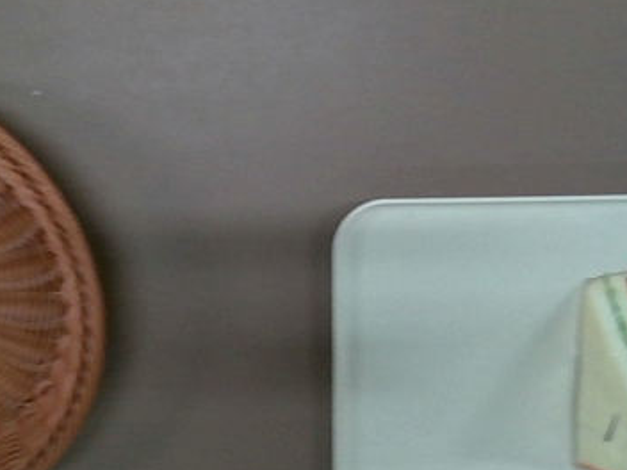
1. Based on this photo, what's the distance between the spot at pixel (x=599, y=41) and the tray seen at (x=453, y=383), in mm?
244 millimetres
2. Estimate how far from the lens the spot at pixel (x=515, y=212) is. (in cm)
47.0 centimetres
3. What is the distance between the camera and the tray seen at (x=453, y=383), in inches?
19.2 inches
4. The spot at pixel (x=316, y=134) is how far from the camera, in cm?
45.6 centimetres
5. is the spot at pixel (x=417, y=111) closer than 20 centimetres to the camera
no
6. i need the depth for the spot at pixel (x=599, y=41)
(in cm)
45.5 centimetres
